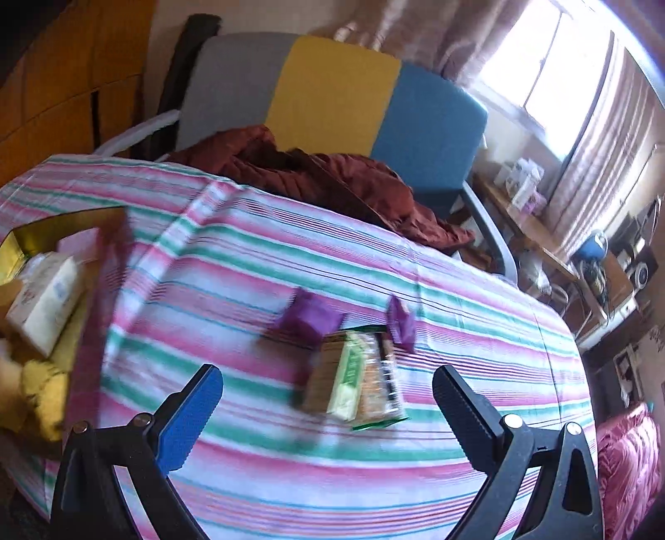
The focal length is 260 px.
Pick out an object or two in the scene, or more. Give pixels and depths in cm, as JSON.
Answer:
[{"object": "small green box", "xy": [337, 382], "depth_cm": 19.2}, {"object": "flat snack pack", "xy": [380, 386], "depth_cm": 22.2}]

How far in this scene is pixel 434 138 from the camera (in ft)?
2.37

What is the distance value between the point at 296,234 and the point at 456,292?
0.873 feet

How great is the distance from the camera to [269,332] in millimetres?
245

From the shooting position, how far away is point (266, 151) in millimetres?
494

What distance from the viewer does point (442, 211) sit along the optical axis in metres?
0.88

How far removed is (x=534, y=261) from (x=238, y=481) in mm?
1167

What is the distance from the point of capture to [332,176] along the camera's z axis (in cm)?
46.5

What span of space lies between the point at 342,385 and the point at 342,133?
81.6cm

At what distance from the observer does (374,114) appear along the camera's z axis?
69.4 centimetres

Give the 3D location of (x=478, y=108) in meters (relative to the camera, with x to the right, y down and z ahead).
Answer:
(0.558, -0.669, 0.638)

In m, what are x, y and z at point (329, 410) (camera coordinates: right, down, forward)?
(0.002, 0.091, 0.179)

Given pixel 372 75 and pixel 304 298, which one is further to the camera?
pixel 372 75

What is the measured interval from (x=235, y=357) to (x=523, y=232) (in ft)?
3.07

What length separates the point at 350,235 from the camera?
0.38 metres

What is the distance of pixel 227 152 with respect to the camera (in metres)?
0.46

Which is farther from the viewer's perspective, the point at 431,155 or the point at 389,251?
the point at 431,155

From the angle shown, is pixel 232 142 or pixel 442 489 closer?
pixel 442 489
